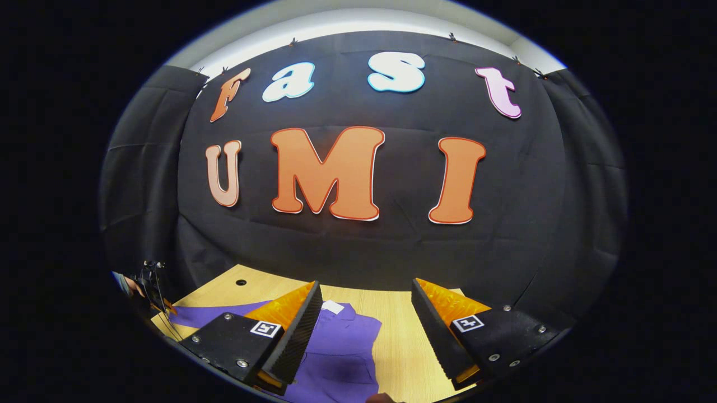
camera to the black cloth wall near (358,240) distance pls
Measure in metres. Roughly is fine. Answer: 0.57 metres
Distance of pixel (289,204) from the lens in metres? Roughly is fine. Answer: 0.55 metres
What's the range from the camera to pixel (487,259) in metres? Roughly is fine. Answer: 0.54 metres
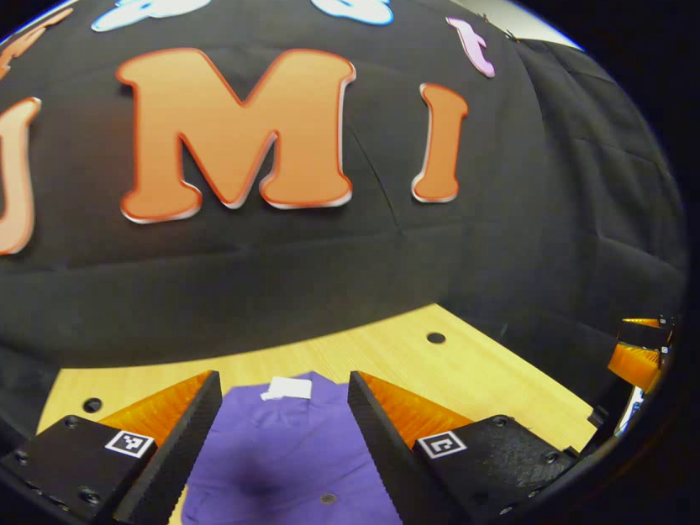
camera to the black cloth wall near (254,271) distance pls
Measure in metres. Roughly is fine. Answer: 0.47 metres
Distance of the white tag near (286,388) from the lens in metres? Roughly is fine. Answer: 0.49 metres
What's the range from the camera to the purple shirt near (286,464) in metres? Roughly is fine. Answer: 0.30 metres
